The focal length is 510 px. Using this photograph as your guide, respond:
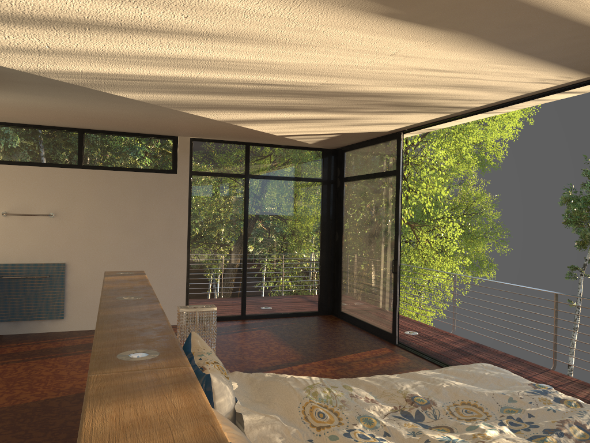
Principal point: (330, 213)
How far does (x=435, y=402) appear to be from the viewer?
244 centimetres

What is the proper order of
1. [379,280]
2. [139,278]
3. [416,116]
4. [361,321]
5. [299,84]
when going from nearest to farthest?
1. [299,84]
2. [139,278]
3. [416,116]
4. [379,280]
5. [361,321]

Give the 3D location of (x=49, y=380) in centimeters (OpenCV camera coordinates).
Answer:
(-242, 144, 438)

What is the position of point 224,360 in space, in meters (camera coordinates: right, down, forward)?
(-1.07, 1.48, 5.12)

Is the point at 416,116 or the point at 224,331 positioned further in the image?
the point at 224,331

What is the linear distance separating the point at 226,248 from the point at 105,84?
507 cm

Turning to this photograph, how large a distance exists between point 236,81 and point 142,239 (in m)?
4.73

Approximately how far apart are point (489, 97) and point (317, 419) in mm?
2802

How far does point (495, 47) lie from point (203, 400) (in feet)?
6.09

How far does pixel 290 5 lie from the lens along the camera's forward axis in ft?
4.73

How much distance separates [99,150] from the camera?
6390 mm

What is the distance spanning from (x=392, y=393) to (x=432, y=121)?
3362 mm

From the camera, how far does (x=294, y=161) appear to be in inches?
292

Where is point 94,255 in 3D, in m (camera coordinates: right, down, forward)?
(-2.92, 0.51, 6.30)

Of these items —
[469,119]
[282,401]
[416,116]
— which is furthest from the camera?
[469,119]

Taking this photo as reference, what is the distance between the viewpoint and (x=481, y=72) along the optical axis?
9.29 ft

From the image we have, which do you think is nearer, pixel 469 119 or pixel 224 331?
pixel 469 119

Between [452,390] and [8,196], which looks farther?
[8,196]

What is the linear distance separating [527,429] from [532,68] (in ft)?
6.22

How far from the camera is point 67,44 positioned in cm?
155

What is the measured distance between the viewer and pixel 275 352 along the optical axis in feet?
17.9

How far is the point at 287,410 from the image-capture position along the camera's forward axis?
2.14m

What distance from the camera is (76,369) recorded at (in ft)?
15.5
